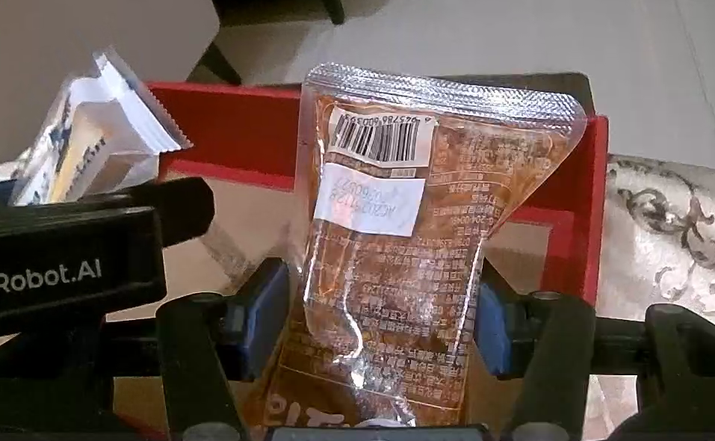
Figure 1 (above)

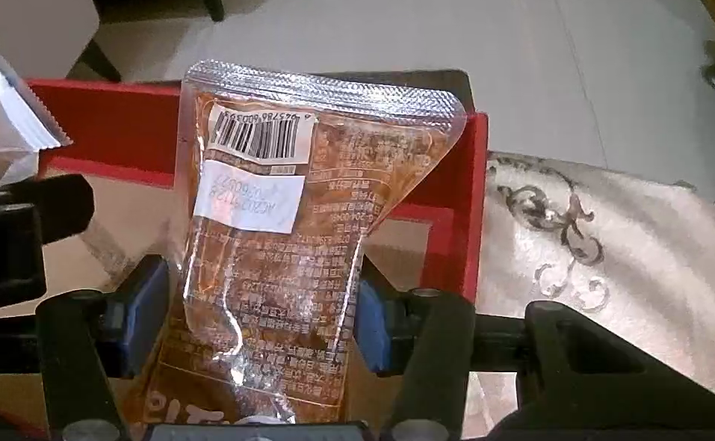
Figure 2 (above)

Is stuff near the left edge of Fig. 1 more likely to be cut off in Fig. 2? yes
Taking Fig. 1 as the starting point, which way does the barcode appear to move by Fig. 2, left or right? left
